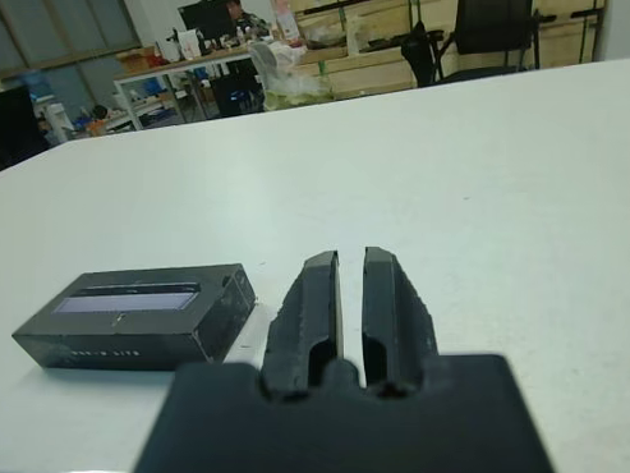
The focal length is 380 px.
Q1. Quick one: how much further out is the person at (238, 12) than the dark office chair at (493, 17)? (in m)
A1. 1.89 m

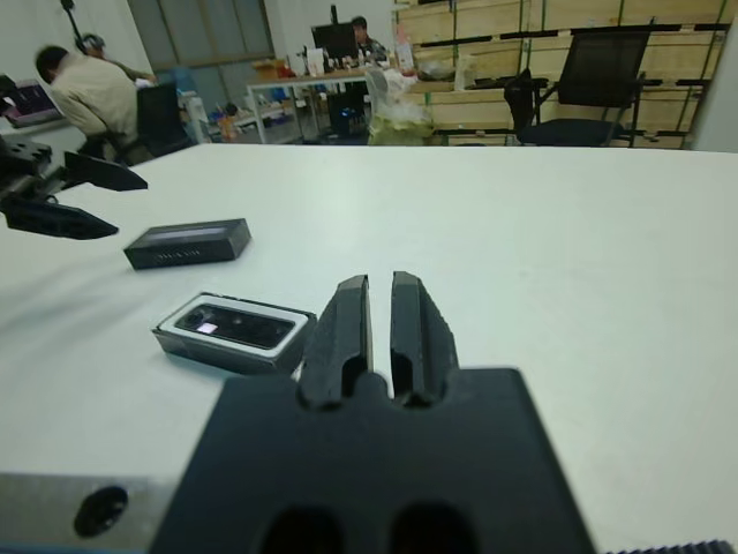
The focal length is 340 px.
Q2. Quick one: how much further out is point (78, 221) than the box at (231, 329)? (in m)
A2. 0.06 m

